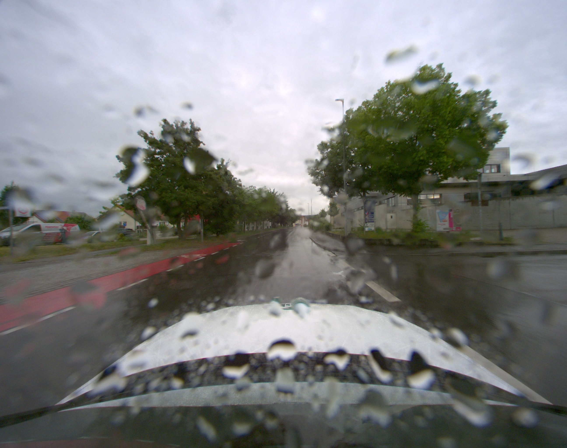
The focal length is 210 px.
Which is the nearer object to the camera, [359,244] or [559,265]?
[559,265]

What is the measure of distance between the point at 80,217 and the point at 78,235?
38408mm

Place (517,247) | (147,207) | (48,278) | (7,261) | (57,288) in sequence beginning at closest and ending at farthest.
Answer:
(57,288), (48,278), (517,247), (7,261), (147,207)

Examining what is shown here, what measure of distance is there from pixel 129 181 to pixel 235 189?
8.46 meters

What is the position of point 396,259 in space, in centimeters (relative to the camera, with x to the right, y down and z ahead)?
(424, 143, 823)

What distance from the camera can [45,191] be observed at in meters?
11.3

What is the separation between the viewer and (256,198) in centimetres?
2955

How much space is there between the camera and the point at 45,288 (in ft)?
17.0

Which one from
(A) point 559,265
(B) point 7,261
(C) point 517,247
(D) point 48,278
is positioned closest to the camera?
(A) point 559,265

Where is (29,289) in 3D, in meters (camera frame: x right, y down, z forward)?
(-6.24, 1.60, 5.13)

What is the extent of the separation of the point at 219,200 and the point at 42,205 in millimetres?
9742

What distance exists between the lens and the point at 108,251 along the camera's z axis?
11.9 meters

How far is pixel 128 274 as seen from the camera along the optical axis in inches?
260

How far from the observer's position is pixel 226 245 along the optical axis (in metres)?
15.3

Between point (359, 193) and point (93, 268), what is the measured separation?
16779mm

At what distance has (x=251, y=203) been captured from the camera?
27.8m

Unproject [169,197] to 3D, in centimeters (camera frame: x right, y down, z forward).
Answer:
(-754, -159, 1353)

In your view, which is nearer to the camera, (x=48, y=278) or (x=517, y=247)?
(x=48, y=278)

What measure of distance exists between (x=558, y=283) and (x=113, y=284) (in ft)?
33.3

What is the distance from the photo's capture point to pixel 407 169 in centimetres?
1198

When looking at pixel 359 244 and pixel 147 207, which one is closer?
pixel 359 244

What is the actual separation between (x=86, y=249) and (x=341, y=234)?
1782cm

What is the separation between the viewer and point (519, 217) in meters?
15.0
